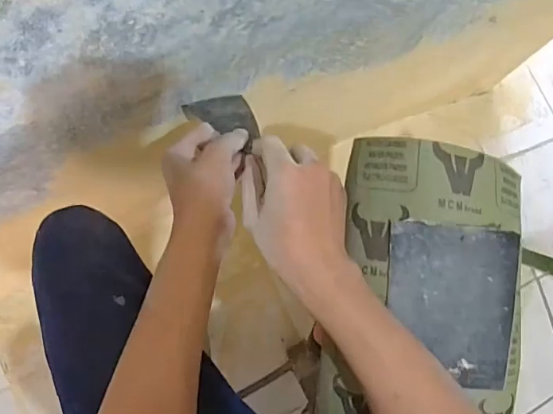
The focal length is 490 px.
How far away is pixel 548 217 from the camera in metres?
1.132

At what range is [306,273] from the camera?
1.246 ft

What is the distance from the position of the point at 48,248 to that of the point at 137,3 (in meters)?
0.227

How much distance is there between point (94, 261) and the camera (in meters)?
0.396

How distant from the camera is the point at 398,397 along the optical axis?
354 mm

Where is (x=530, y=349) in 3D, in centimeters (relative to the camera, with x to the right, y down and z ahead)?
(63.7, 32.2, 106.2)

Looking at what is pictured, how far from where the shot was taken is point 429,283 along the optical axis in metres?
0.397

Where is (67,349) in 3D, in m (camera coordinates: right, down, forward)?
(-0.183, 0.118, 0.386)

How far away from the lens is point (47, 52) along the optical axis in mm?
325

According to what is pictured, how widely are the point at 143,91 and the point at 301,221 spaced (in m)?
0.212

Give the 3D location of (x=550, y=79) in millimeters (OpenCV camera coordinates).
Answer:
(784, -411, 1238)

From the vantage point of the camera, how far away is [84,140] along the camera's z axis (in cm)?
50.0

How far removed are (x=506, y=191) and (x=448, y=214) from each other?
79 mm

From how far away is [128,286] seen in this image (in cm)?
39.3

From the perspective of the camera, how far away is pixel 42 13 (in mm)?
282

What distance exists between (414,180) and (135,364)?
27.0 cm
